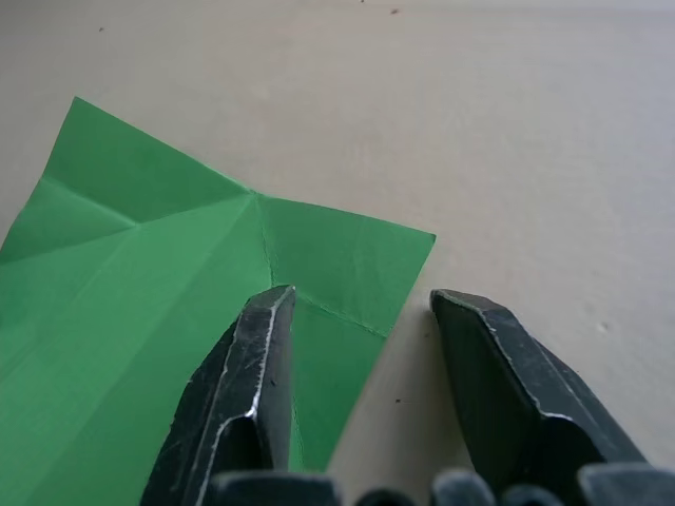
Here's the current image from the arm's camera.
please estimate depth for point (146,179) 150 mm
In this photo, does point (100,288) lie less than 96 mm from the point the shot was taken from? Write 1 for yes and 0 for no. 0
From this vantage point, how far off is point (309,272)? 120 mm
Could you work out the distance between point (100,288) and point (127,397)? 44 mm
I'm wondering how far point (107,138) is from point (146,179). 26 mm
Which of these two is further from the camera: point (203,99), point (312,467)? point (203,99)
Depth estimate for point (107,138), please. 157 mm
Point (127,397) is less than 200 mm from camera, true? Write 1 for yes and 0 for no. 1
